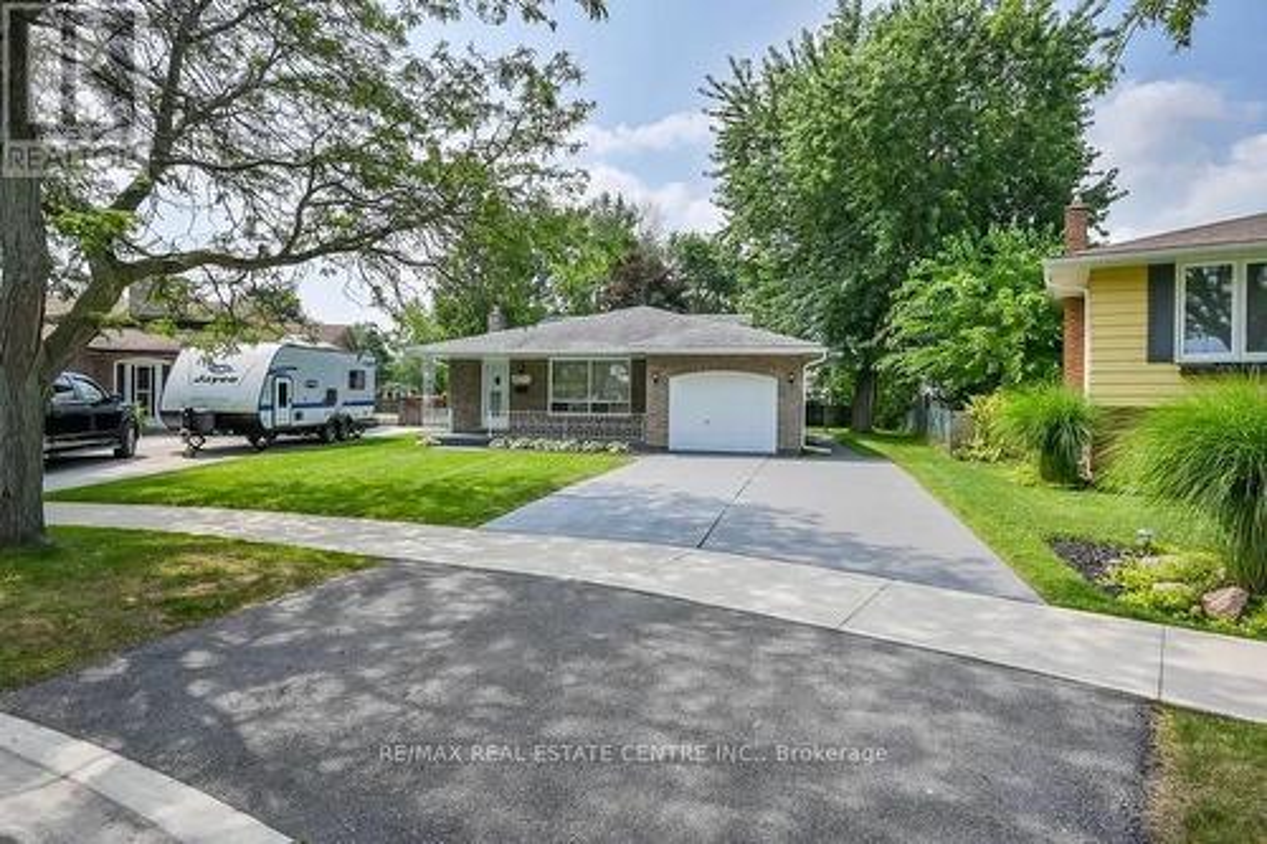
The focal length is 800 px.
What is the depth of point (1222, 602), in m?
6.25
